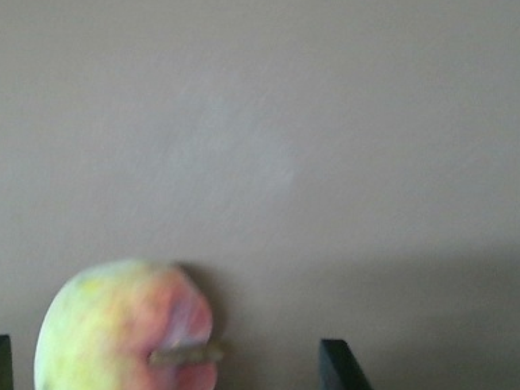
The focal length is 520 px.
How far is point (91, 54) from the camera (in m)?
0.288
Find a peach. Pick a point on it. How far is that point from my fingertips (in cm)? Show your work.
Where the fingertips would meet: pixel (170, 350), depth ~ 16.4 cm
Peach: pixel (124, 370), depth ~ 19.2 cm
Forward = object depth - fingertip depth = 19.2 - 16.4 = 2.8 cm
Right of the fingertips ~ -1.9 cm
Down from the fingertips ~ 1.8 cm
Total distance = sqrt(forward**2 + right**2 + down**2) = sqrt(2.8**2 + (-1.9)**2 + 1.8**2) = 3.8 cm
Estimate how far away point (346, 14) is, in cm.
25.1
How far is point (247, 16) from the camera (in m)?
0.264
